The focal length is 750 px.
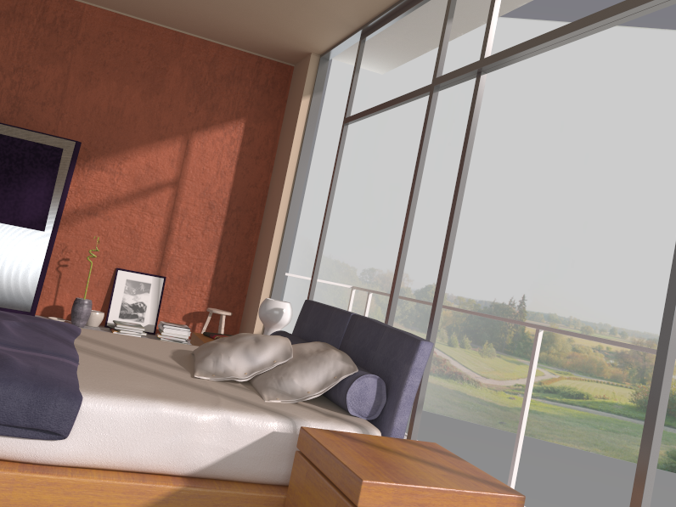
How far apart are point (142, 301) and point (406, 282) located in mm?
17299

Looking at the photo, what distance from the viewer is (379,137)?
2478 centimetres

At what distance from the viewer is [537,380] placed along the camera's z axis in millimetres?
22320

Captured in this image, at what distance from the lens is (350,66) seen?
83.3 feet

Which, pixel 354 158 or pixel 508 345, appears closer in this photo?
pixel 508 345

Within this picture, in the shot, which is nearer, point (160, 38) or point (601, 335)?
point (160, 38)

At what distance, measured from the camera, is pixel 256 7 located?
613cm

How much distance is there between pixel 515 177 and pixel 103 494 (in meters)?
21.7

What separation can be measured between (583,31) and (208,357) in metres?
2.23

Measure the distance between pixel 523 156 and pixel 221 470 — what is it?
21.6 m

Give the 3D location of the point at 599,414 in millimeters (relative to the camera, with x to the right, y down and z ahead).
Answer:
(7590, 4672, 21643)

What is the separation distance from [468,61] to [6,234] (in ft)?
65.2

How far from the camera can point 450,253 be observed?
13.2ft

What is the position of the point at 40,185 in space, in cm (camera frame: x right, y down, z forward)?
(-253, -58, 648)

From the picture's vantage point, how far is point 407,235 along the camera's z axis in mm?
4484

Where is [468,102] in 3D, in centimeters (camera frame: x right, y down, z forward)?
(417, -484, 2388)

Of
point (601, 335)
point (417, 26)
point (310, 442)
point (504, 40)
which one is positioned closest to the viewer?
point (310, 442)

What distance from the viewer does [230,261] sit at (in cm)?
746

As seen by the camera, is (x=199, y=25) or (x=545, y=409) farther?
(x=545, y=409)

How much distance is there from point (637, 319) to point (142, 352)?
66.5 feet

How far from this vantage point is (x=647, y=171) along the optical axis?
2185 cm

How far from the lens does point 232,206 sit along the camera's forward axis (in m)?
7.45

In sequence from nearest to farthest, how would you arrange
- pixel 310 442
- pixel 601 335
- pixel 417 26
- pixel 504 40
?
pixel 310 442
pixel 417 26
pixel 601 335
pixel 504 40
